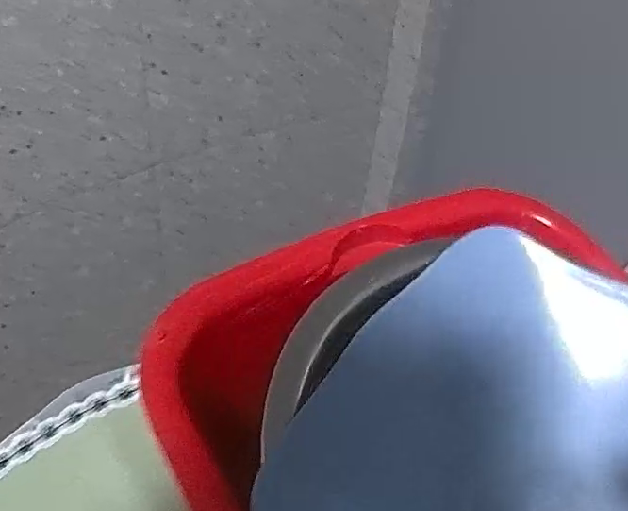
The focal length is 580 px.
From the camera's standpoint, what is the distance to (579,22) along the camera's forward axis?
723 millimetres

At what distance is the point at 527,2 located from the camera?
0.778m

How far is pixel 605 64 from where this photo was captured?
717 millimetres

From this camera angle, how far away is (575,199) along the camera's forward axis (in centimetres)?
84.5

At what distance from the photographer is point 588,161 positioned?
0.803 meters

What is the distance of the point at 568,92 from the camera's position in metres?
0.789

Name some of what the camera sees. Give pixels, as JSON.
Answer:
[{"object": "light blue wavy-edged plate", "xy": [520, 466]}, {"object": "red basin", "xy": [190, 362]}, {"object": "metal bowl", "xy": [322, 343]}]
